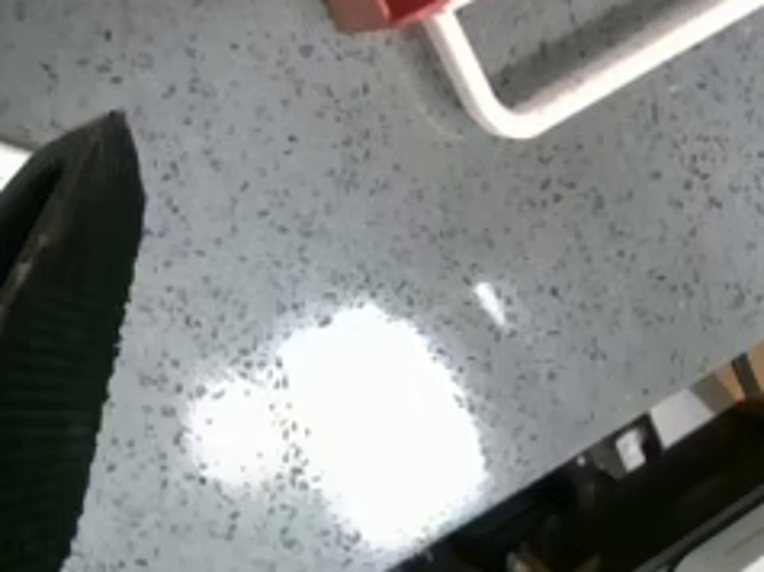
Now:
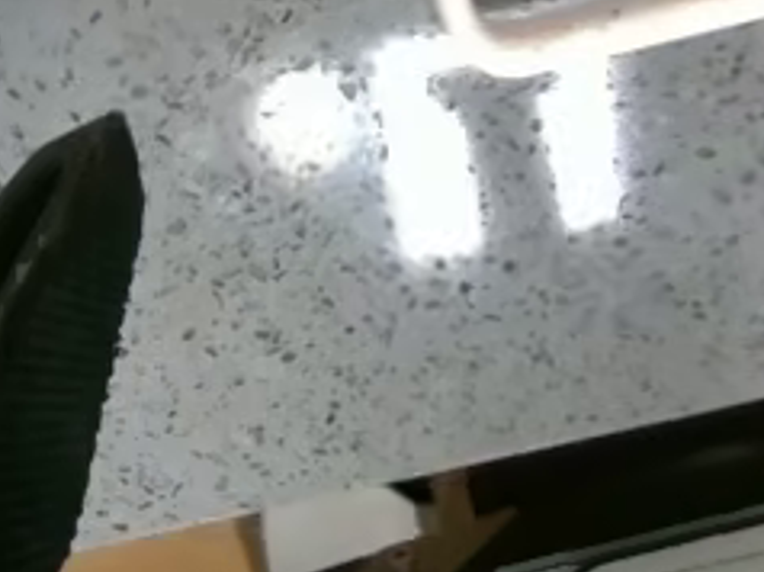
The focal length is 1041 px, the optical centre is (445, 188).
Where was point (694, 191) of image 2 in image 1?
[657, 204]
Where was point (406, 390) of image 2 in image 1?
[512, 407]
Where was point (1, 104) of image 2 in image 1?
[193, 262]
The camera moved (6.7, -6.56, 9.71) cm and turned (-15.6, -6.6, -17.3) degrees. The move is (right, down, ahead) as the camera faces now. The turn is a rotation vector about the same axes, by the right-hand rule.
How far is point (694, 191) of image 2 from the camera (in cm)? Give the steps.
Match in image 1: (657, 204)
Lens distortion: small
With the camera's turn undone = (657, 204) rotated by (15.6, 6.6, 17.3) degrees = (820, 1)
Parallax in y = 1 - 191 = -190 px
Pixels from centre = 1 - 188 = -187 px
Depth = (focal length × move down - pixels from centre × move ahead) / parallax = (1041 × (-6.56) - (-187) × 9.71) / (-190) = (-6828.96 - (-1815.77)) / (-190) = -5013.19 / (-190) = 26.4 cm
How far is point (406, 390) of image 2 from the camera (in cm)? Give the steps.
Match in image 1: (512, 407)
Lens distortion: small
With the camera's turn undone = (512, 407) rotated by (15.6, 6.6, 17.3) degrees = (604, 153)
Parallax in y = 153 - 390 = -237 px
Pixels from centre = 153 - 188 = -35 px
Depth = (focal length × move down - pixels from centre × move ahead) / parallax = (1041 × (-6.56) - (-35) × 9.71) / (-237) = (-6828.96 - (-339.85)) / (-237) = -6489.11 / (-237) = 27.4 cm
